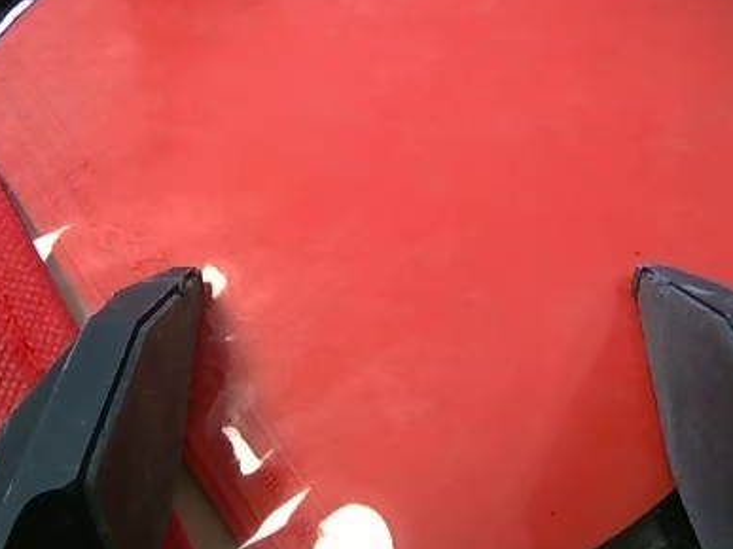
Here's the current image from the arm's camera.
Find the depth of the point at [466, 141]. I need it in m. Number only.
0.140
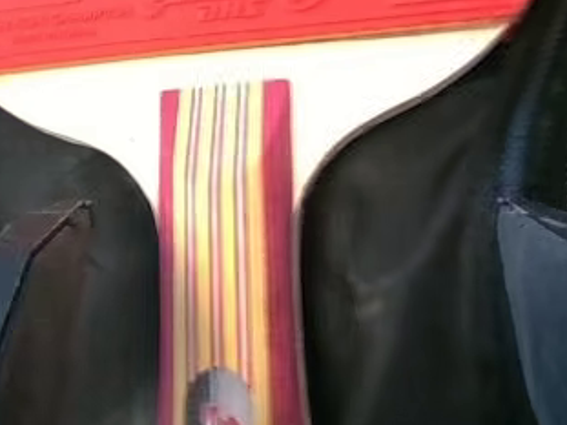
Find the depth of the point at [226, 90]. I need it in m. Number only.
0.139
